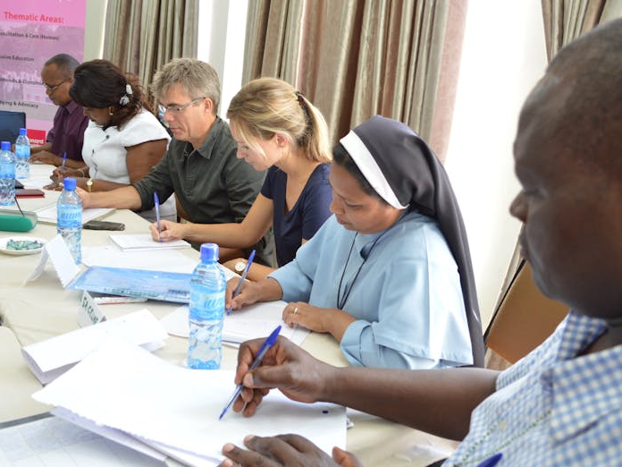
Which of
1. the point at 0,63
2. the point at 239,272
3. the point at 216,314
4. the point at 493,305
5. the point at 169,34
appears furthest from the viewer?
the point at 0,63

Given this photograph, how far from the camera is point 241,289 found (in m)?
1.67

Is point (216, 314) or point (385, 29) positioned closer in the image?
point (216, 314)

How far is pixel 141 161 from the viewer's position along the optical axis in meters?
3.26

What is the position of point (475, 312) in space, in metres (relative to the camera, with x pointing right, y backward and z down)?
(0.40, -1.49, 0.19)

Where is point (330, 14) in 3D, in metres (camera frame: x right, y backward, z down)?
(0.10, -3.13, -1.11)

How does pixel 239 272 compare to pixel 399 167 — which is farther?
pixel 239 272

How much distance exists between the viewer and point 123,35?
214 inches

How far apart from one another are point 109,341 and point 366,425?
1.74 feet

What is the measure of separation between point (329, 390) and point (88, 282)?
86cm

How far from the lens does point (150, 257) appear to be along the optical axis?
2039 millimetres

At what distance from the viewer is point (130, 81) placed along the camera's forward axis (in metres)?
3.31

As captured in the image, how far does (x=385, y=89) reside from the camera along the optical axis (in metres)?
2.87

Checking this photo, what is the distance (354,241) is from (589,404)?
1.01 meters

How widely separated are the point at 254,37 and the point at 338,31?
883 mm

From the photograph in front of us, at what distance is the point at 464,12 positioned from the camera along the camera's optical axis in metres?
2.62

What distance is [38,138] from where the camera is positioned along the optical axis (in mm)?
5529

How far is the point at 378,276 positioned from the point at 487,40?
156 cm

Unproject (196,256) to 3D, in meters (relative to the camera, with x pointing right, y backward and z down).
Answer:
(-0.40, -2.12, 0.08)

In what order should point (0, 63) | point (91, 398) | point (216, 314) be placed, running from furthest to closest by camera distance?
1. point (0, 63)
2. point (216, 314)
3. point (91, 398)

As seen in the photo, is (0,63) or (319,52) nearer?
(319,52)

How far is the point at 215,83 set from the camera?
2.88 metres

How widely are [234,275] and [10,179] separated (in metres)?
1.41
